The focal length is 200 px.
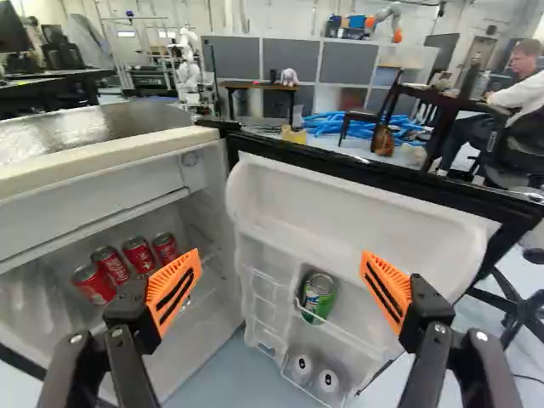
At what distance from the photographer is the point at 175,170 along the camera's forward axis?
1.481 ft

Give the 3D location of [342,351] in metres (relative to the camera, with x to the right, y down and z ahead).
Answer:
(0.155, 0.343, 0.498)

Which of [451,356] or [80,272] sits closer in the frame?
[451,356]

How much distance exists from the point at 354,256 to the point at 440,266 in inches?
4.79

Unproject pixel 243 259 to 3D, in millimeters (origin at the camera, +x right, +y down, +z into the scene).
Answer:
(-87, 114, 487)

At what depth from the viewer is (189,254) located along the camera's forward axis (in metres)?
0.163

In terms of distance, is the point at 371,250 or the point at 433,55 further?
the point at 433,55

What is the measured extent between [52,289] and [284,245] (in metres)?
0.594

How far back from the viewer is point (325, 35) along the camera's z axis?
283.7cm

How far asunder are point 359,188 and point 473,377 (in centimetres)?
23.2

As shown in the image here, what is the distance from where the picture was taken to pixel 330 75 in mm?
3081

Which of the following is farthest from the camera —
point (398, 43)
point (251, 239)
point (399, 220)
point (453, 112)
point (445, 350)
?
point (398, 43)

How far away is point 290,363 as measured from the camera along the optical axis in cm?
61.8

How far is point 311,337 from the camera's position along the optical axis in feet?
1.805

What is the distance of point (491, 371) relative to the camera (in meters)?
0.083

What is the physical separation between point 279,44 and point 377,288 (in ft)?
11.597

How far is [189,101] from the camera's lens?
260.7cm

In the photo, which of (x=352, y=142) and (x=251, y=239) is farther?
(x=352, y=142)

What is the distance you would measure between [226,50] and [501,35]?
23.586 feet

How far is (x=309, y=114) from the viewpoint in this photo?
3.379 meters

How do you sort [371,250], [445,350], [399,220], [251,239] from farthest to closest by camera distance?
[251,239] > [371,250] > [399,220] > [445,350]

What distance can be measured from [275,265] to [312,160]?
10.10 inches

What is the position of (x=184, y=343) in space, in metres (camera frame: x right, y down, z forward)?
(-0.360, 0.498, 0.764)
